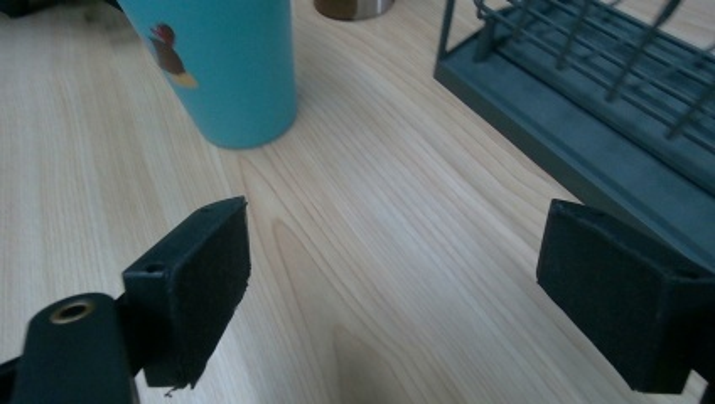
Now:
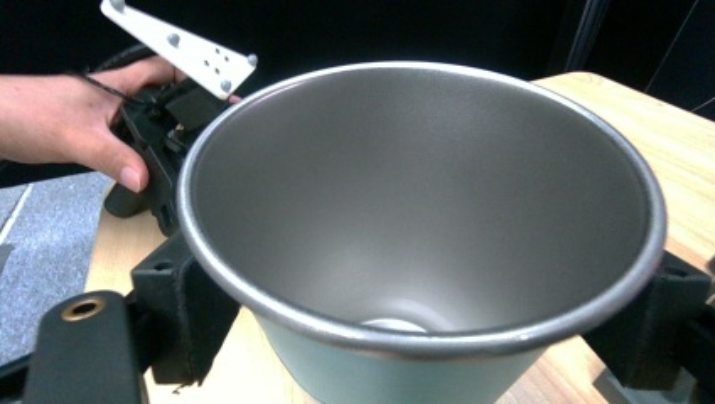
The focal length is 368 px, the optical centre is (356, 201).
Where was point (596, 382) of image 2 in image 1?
[436, 75]
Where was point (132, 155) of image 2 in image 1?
out of view
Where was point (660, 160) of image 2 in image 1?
out of view
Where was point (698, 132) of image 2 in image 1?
out of view
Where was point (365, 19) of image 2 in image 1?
out of view
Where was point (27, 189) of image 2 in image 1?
out of view
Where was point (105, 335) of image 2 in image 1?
on the gripper
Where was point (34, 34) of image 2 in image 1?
out of view
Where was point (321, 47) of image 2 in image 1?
out of view
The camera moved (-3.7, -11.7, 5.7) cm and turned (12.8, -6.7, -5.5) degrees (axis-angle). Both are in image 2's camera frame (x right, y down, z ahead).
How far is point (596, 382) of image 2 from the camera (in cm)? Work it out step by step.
Same point in image 1: (436, 75)
Lens distortion: small
Without the rotation = (436, 75) rotated by (-12.8, 6.7, 5.5) degrees = (485, 169)
Disparity in y = 169 - 382 = -213 px
Pixels from centre = 169 - 201 = -32 px
Depth = (focal length * move down - pixels from centre * move ahead) / disparity = (368 * (-11.7) - (-32) * 5.7) / (-213) = (-4305.6 - (-182.4)) / (-213) = -4123.2 / (-213) = 19.4 cm
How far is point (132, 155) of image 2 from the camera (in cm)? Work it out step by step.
Same point in image 1: out of view, so can't triangulate
Estimated depth: about 22.4 cm
